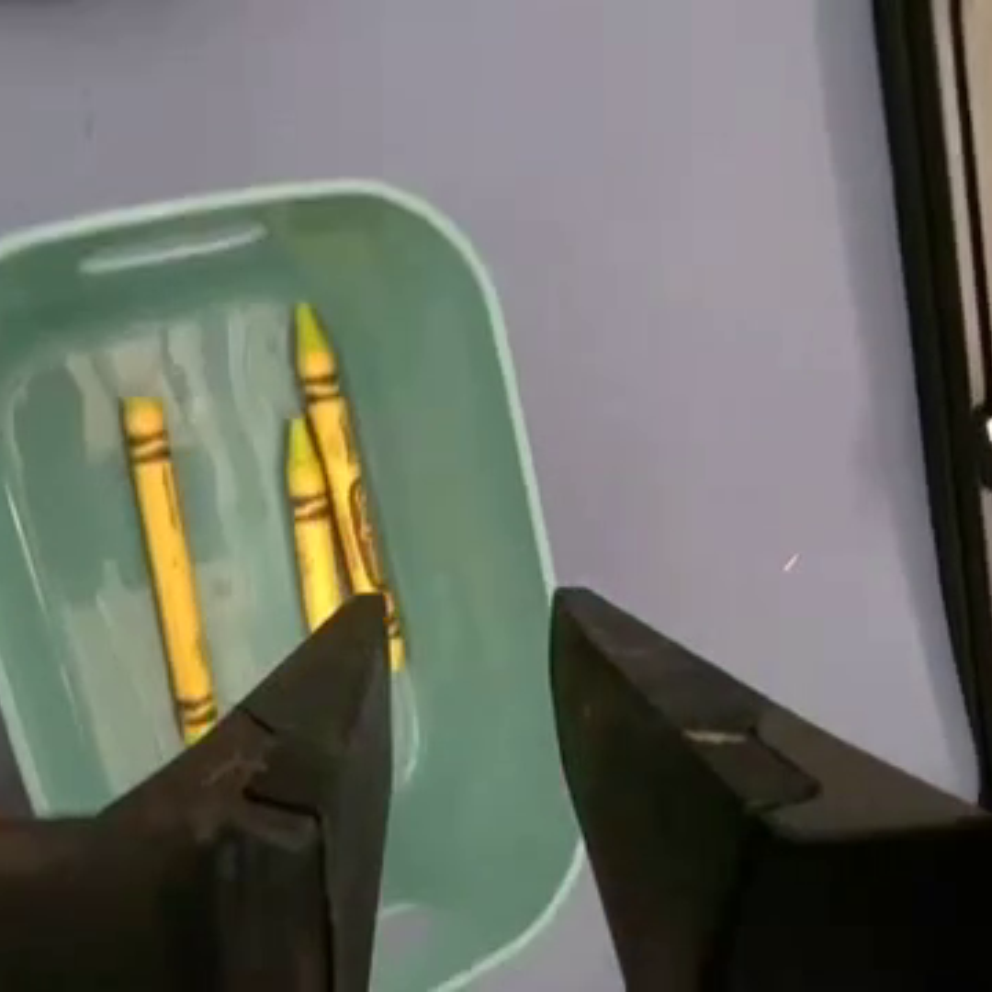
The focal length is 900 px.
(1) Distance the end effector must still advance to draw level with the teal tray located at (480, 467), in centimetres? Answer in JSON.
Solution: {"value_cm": 7.5}
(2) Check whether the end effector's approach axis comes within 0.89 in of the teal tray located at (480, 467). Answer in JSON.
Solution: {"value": true}
